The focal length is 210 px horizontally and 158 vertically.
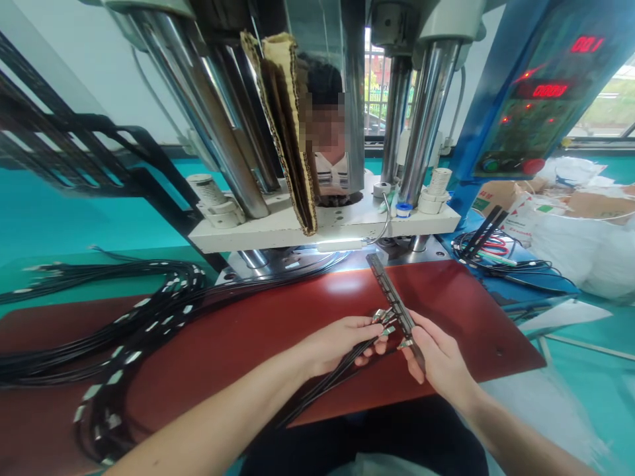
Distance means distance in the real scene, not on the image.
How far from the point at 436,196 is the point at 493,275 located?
25.4 cm

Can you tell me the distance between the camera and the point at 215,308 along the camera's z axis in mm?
417

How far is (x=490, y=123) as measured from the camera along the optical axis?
0.291 m

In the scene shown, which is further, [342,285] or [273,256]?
[273,256]

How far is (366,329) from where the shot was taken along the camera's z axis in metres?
0.256

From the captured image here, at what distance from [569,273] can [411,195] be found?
5.188 ft

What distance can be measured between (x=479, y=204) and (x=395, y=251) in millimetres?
1332

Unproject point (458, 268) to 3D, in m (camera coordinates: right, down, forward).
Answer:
(0.298, 0.087, 0.385)

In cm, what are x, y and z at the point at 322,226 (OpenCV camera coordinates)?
(1.0, -2.5, 35.7)

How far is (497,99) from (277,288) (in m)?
0.575

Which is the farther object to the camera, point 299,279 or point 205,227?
point 299,279

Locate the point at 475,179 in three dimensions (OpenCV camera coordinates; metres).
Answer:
(0.340, -0.170, 0.377)

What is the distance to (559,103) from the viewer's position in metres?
0.243

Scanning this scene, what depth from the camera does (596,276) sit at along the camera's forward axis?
90.6 cm

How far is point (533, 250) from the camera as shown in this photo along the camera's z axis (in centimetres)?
105.7

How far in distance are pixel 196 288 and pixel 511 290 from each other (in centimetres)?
59.4

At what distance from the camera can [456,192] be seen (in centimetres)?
44.2

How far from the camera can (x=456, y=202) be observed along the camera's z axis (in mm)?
458

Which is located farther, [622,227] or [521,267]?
[622,227]

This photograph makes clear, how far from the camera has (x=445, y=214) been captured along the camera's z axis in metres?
0.339

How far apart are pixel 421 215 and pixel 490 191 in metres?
1.349
